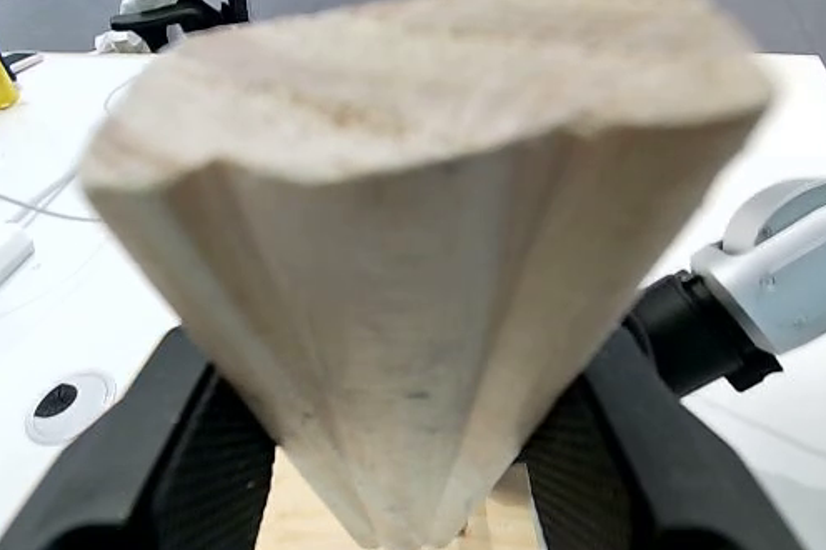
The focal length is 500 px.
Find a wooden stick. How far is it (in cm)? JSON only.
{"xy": [398, 207], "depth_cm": 4.2}
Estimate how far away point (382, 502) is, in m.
0.097
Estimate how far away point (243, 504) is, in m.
0.071
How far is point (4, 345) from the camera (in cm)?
39.8
